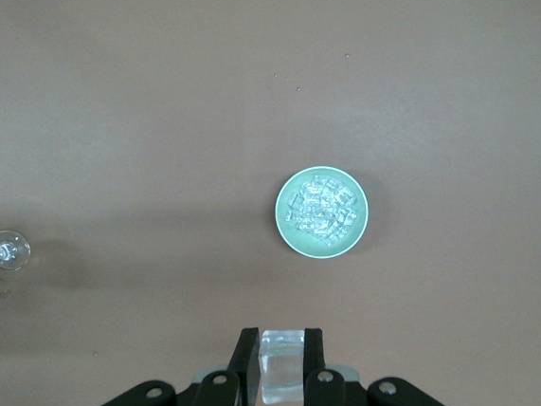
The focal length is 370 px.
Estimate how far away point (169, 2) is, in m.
0.55
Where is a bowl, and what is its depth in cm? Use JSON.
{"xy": [299, 241], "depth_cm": 56.2}
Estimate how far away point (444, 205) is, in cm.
57.7
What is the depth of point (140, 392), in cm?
10.7
